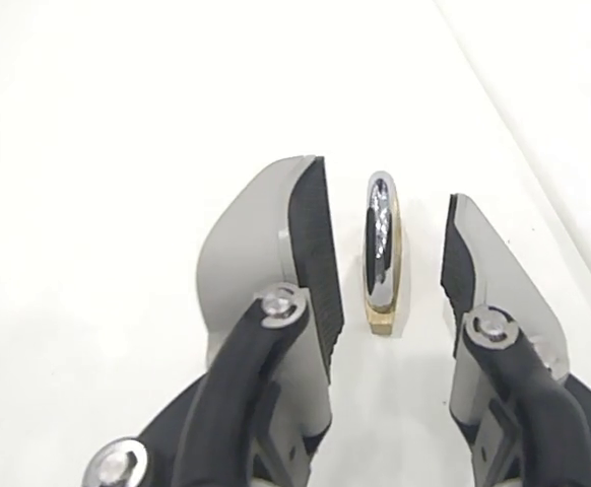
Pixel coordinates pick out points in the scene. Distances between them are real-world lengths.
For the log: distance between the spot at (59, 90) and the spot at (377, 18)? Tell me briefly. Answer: It comes to 0.137 m.
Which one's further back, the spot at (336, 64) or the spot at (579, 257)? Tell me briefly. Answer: I'd go with the spot at (336, 64).
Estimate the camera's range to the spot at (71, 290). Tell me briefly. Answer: Around 0.193 m.
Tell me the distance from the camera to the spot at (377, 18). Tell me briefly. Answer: 0.201 m, roughly.
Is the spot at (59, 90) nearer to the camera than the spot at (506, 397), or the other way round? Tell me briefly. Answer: Closer: the spot at (506, 397)
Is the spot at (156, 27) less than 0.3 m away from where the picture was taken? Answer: Yes.
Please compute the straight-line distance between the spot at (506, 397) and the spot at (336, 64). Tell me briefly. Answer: roughly 0.161 m
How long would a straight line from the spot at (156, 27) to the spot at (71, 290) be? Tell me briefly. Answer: Just about 0.115 m.
